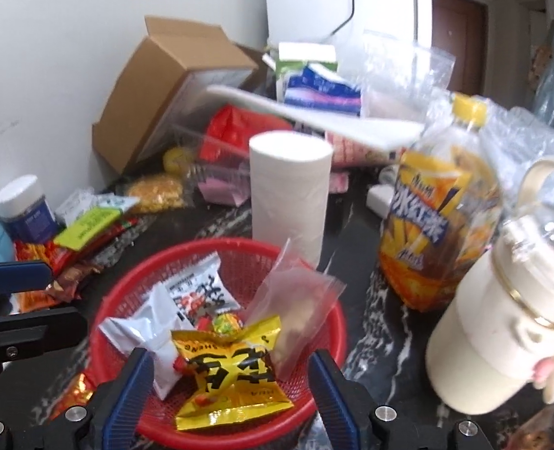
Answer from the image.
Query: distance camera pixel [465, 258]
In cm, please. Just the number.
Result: 22.3
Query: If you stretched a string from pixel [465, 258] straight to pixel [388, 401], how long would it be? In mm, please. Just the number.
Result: 135
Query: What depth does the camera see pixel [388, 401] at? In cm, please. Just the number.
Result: 19.6
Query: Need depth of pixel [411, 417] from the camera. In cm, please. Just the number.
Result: 18.3
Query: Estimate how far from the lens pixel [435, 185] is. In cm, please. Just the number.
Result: 21.5
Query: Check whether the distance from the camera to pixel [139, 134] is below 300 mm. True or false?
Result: False.
